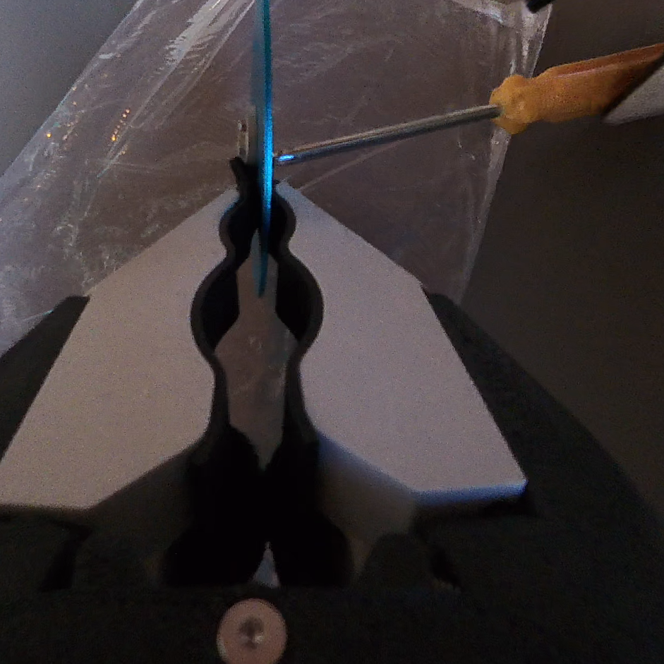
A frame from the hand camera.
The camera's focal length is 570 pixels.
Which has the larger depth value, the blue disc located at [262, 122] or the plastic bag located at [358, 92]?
The plastic bag.
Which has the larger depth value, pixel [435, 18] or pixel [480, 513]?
Pixel [435, 18].
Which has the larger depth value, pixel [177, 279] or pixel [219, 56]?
Pixel [219, 56].
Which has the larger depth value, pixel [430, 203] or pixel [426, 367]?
Pixel [430, 203].
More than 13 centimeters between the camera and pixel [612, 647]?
No.
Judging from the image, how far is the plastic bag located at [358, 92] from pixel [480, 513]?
17.5 centimeters.
